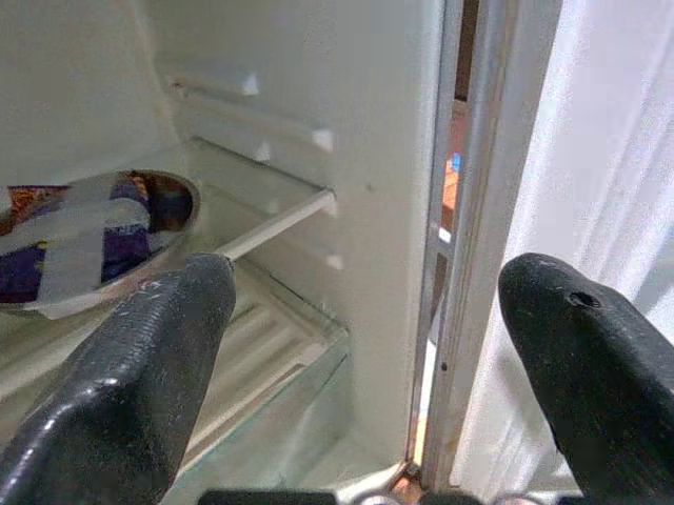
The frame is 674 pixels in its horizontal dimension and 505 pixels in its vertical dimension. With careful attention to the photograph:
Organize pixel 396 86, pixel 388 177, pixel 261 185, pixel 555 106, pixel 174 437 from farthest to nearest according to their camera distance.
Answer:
1. pixel 261 185
2. pixel 388 177
3. pixel 396 86
4. pixel 555 106
5. pixel 174 437

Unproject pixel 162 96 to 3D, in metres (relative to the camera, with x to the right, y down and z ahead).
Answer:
(-0.201, -0.177, 0.487)

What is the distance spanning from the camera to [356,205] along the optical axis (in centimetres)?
36.9

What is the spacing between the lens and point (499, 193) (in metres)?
0.28

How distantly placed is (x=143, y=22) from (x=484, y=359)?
1.555 feet

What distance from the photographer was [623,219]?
203 millimetres

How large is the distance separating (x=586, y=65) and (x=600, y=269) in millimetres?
103

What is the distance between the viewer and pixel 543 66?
22.0 cm

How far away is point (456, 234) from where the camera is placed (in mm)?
321

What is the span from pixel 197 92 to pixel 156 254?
22.5 centimetres

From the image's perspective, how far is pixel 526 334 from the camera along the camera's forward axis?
3.61 inches

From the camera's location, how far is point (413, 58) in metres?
0.26

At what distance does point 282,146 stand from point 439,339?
0.23m

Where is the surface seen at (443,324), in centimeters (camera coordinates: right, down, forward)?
(9.4, 6.5, 38.7)

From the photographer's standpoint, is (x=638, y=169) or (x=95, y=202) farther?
(x=95, y=202)

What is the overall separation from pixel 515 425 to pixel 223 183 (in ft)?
1.26

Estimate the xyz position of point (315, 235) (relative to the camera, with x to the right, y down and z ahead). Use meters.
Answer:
(-0.024, -0.017, 0.434)

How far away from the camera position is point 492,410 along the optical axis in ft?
1.26

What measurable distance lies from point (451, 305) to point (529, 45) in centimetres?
21.2

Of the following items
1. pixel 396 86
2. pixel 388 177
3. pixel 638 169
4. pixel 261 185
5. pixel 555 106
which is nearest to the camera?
pixel 638 169

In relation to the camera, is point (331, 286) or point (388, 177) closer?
point (388, 177)

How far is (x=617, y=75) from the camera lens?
0.18 metres
